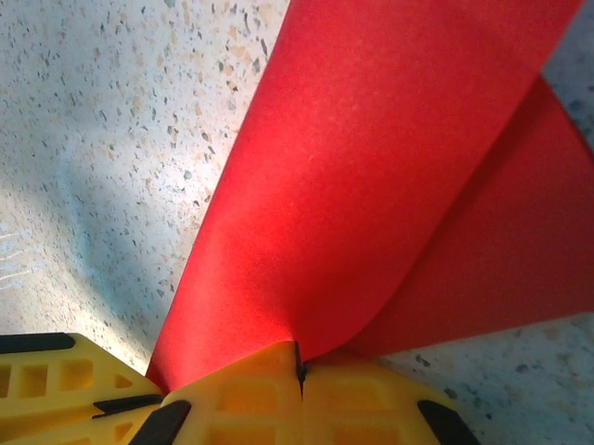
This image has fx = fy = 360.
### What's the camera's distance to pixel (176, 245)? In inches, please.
5 in

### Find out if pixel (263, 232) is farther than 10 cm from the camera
nope

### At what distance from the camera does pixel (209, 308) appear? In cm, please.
11 cm

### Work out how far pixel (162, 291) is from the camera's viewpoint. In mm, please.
134 mm

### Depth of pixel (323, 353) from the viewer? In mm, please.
82 mm

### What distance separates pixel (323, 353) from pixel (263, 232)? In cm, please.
3 cm

